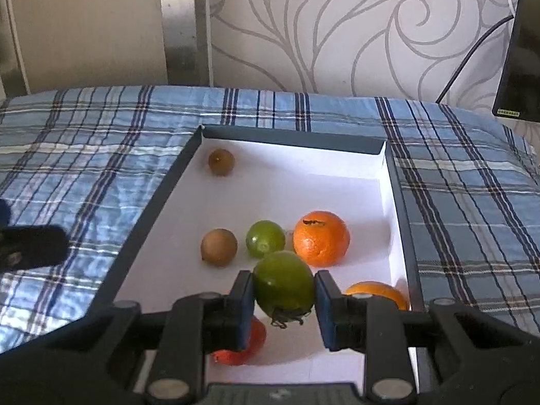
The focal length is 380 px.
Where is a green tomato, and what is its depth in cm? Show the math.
Location: (265, 237)
Edge pixels: (246, 244), (283, 230)
Span in the image = √((283 − 246)² + (244 − 230)²) = 40 px
Real span ≈ 2.7 cm
Depth = focal length × real span ÷ span in the image = 380 × 2.7 ÷ 40 = 25.6 cm
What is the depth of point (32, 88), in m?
0.550
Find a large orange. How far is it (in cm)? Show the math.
Location: (320, 235)
Edge pixels: (292, 239), (349, 239)
Span in the image = 349 − 292 = 57 px
Real span ≈ 3.7 cm
Depth = focal length × real span ÷ span in the image = 380 × 3.7 ÷ 57 = 24.7 cm
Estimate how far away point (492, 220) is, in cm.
30.1
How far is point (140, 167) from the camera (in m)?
0.354
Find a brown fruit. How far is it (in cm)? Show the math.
Location: (219, 244)
Edge pixels: (219, 228), (219, 266)
Span in the image = 266 − 228 = 38 px
Real span ≈ 2.5 cm
Depth = focal length × real span ÷ span in the image = 380 × 2.5 ÷ 38 = 25.0 cm
